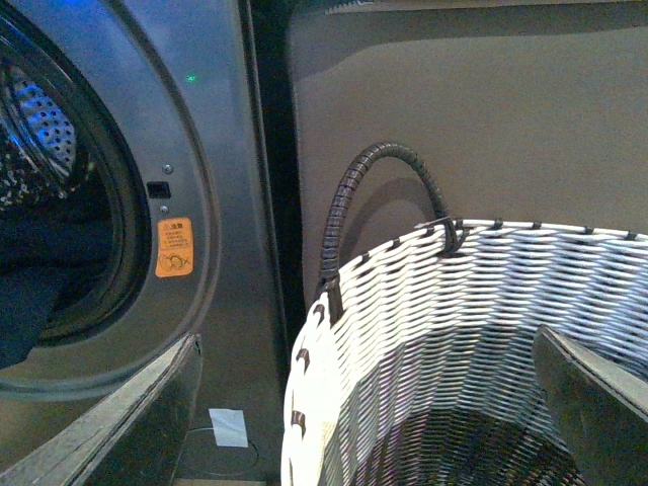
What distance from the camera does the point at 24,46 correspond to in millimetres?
291

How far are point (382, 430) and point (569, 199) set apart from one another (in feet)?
0.973

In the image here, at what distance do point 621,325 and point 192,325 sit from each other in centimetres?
41.6

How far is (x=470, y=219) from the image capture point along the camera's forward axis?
1.166 ft

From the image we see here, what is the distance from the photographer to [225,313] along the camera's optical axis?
39.7cm

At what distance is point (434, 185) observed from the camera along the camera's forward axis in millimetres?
328

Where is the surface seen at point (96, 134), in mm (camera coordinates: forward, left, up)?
(321, 183, 92)

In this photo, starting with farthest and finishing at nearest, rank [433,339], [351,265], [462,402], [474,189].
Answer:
[462,402], [433,339], [474,189], [351,265]

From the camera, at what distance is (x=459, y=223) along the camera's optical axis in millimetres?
345

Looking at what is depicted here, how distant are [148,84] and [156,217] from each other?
11.3 centimetres

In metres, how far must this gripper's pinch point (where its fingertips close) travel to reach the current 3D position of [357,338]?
0.227

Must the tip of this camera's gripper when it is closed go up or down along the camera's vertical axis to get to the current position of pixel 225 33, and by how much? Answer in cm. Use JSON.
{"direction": "up", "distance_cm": 16.8}

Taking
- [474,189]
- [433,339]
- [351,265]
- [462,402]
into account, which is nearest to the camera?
[351,265]

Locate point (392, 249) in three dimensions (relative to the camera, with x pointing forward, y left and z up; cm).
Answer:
(31.6, -5.3, -0.1)

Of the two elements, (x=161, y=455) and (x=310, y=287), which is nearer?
(x=161, y=455)

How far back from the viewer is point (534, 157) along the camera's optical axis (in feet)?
1.065

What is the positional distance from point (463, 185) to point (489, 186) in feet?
0.073

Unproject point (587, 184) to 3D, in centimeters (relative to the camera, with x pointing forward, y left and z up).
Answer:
(33.3, -21.9, 5.3)

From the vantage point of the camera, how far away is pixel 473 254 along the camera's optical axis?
36.0 cm

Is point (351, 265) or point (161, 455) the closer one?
point (161, 455)

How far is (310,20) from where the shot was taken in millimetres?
293

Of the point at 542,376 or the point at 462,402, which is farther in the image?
the point at 462,402

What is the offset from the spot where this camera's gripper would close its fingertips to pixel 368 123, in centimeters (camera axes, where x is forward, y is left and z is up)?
(22.0, -2.7, 12.2)

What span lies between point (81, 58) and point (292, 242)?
221 millimetres

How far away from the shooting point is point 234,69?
0.285 m

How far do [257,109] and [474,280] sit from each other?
24.4cm

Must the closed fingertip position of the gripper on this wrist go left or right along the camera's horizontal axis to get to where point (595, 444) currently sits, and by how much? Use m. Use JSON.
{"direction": "right", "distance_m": 0.044}
